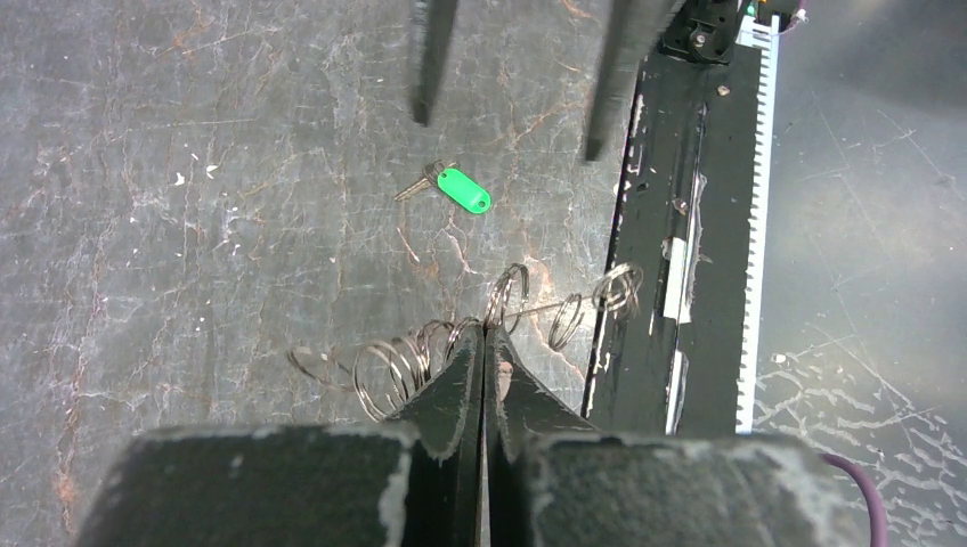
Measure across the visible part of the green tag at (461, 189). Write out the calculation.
Real span ≈ 4.9 cm
Opposite edges: (440, 173), (487, 208)
Span in the image = √((487 - 440)² + (208 - 173)²) = 59 px
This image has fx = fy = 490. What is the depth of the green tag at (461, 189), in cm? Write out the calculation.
Depth = focal length × real span / span in the image = 490 × 4.9 / 59 = 40.7 cm
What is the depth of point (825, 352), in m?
0.394
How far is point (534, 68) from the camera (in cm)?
44.9
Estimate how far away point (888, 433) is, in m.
0.379
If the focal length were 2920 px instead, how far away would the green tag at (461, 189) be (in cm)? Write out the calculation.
Depth = focal length × real span / span in the image = 2920 × 4.9 / 59 = 242.5 cm
